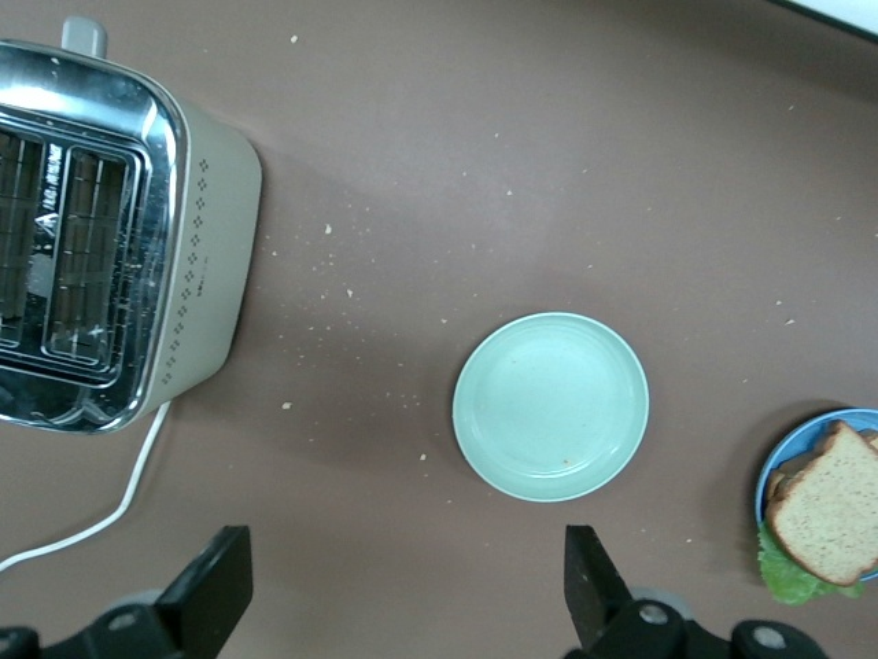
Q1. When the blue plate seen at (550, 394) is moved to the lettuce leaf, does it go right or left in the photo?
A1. Right

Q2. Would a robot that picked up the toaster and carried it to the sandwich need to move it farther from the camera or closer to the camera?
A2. Farther

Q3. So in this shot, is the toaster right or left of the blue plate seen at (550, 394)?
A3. Left

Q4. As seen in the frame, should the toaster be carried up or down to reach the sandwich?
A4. Down

